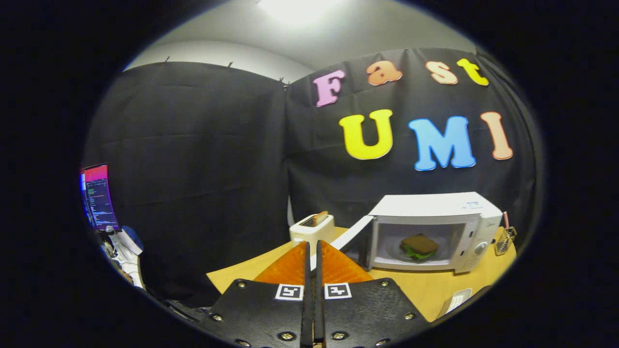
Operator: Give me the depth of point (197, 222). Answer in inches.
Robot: About 26.4 in.
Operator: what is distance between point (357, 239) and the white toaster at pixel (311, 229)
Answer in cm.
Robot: Roughly 27.5 cm in a straight line.
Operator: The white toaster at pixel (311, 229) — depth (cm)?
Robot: The camera is 56.5 cm from the white toaster at pixel (311, 229).
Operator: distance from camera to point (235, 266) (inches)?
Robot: Its depth is about 20.6 in.
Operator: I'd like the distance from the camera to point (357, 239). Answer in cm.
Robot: The camera is 31.8 cm from point (357, 239).
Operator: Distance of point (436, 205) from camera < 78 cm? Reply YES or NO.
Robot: YES
